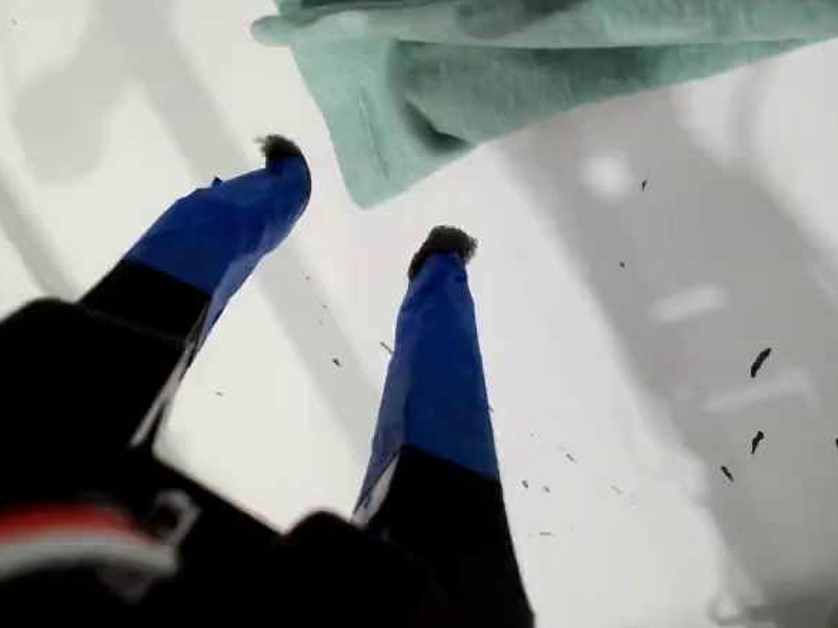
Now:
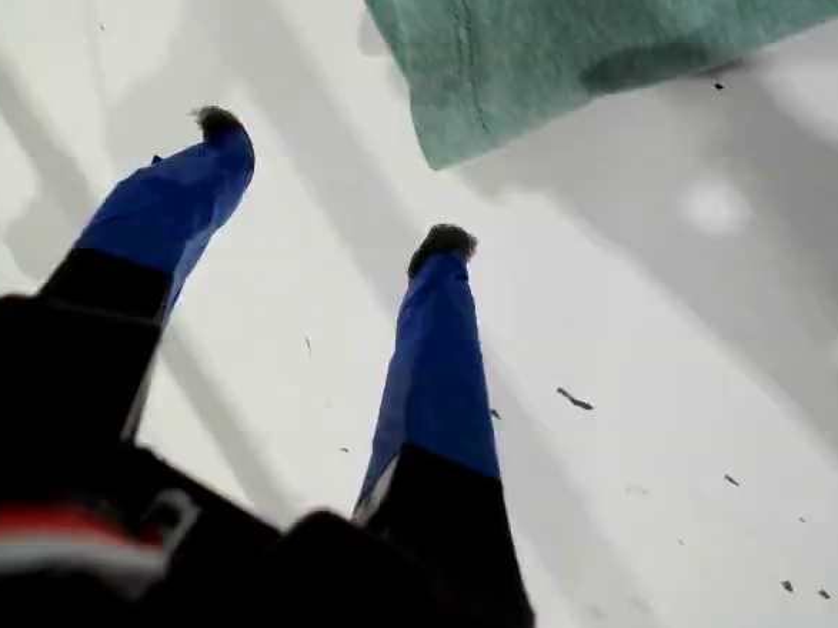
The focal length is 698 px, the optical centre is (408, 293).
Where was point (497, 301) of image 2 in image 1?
[341, 262]
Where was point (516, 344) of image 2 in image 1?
[355, 296]
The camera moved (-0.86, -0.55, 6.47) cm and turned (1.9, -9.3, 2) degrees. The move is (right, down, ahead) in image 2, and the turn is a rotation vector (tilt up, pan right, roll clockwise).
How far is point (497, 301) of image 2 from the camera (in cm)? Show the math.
In image 1: (341, 262)
Lens distortion: small
Without the rotation = (341, 262) rotated by (-1.9, 9.3, -2) degrees = (454, 286)
Parallax in x = 454 - 497 = -43 px
Pixels from centre = 454 - 408 = 46 px
Depth = (focal length · move right - pixels from centre · move ahead) / parallax = (698 · (-0.86) - 46 · 6.47) / (-43) = (-600.28 - 297.62) / (-43) = -897.9 / (-43) = 20.9 cm
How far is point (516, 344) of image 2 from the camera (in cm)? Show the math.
In image 1: (355, 296)
Lens distortion: small
Without the rotation = (355, 296) rotated by (-1.9, 9.3, -2) degrees = (469, 319)
Parallax in x = 469 - 516 = -47 px
Pixels from centre = 469 - 408 = 61 px
Depth = (focal length · move right - pixels from centre · move ahead) / parallax = (698 · (-0.86) - 61 · 6.47) / (-47) = (-600.28 - 394.67) / (-47) = -994.95 / (-47) = 21.2 cm
